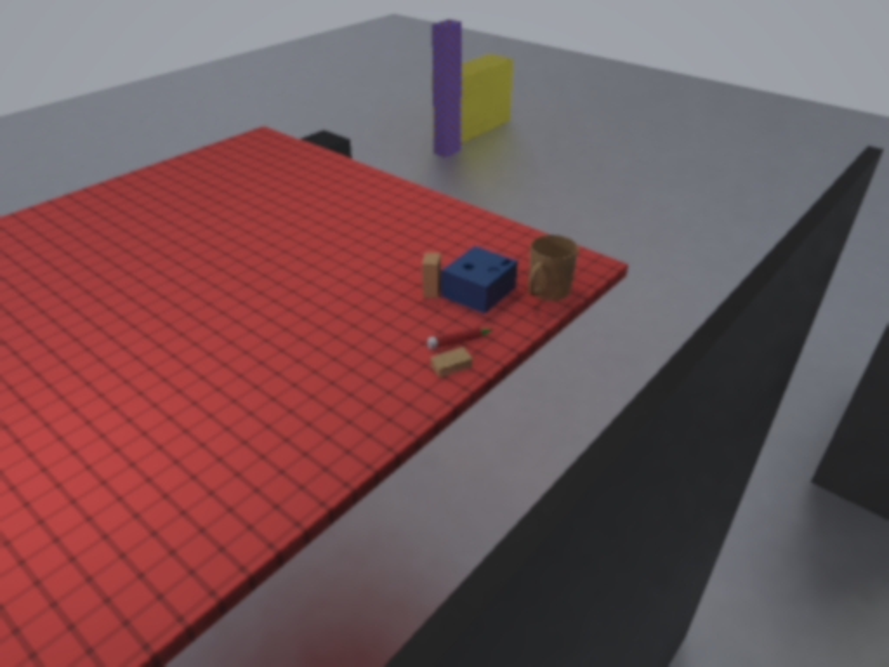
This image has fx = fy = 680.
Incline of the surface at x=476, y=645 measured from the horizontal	90 deg
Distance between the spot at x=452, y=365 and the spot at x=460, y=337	71 mm
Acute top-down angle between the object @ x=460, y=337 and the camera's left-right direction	20 deg
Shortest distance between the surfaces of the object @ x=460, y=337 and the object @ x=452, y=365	26 mm
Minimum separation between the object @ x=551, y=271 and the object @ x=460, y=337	93 mm
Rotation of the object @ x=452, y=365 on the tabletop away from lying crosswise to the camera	26 deg
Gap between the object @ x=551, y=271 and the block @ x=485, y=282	19 mm
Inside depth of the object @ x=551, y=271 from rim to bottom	80 mm
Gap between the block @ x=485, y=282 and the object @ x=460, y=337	52 mm
